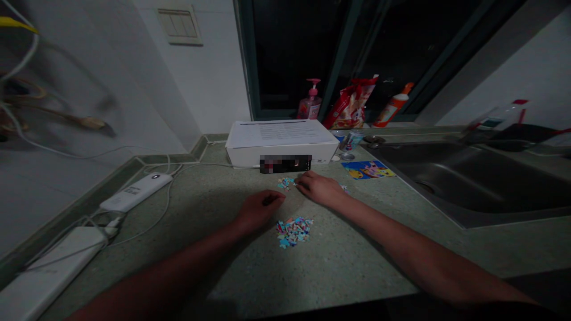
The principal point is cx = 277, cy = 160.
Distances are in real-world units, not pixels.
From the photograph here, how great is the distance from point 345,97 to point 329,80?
0.403 feet

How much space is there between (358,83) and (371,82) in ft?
0.21

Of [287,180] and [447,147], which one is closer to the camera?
[287,180]

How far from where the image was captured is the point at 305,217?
336mm

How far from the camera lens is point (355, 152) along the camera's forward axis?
1.891ft

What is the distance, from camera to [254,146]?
401 millimetres

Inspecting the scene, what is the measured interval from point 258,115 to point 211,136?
0.866 ft

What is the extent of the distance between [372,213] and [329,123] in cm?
53.1

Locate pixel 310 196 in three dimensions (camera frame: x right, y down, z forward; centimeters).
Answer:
(8.5, 12.5, 36.1)

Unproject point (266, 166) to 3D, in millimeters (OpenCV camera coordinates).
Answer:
(-37, 29, 431)

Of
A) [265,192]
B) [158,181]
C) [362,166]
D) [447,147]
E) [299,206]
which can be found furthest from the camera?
[447,147]

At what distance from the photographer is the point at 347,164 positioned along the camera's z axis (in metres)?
0.51

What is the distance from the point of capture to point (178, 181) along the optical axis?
43.0 cm

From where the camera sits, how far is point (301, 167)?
0.47 metres

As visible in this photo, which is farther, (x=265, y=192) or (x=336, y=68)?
(x=336, y=68)

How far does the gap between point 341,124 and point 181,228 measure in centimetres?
72.5

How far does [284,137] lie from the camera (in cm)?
44.2

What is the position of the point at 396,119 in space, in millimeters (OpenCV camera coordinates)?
(707, -318, 825)

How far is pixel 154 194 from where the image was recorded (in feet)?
1.28

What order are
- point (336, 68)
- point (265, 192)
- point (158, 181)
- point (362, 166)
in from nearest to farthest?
point (265, 192)
point (158, 181)
point (362, 166)
point (336, 68)

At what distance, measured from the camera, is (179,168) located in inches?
18.83

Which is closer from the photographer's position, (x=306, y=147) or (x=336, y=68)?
(x=306, y=147)

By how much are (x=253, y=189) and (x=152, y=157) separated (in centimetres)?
38.4
